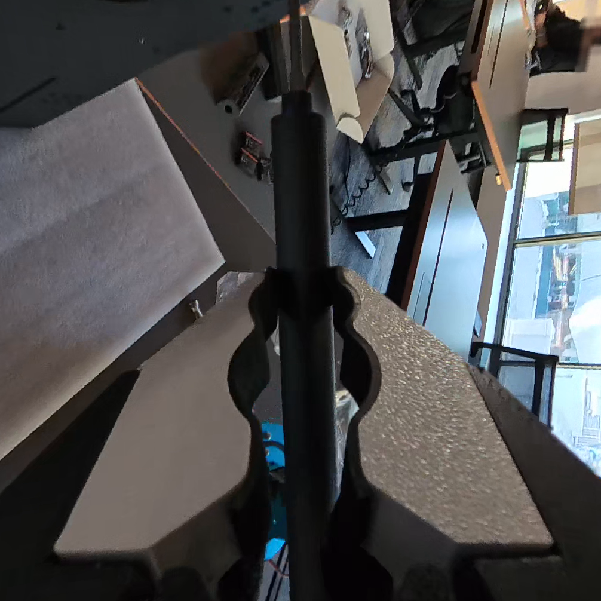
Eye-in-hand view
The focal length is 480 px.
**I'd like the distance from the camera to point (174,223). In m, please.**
~0.441 m.

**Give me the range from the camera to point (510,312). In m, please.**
~4.083 m.

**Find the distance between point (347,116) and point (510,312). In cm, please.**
~333.4 cm.

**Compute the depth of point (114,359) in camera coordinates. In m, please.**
~0.389 m.

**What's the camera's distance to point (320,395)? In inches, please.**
~5.5 in.

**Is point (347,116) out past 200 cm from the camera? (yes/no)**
No.

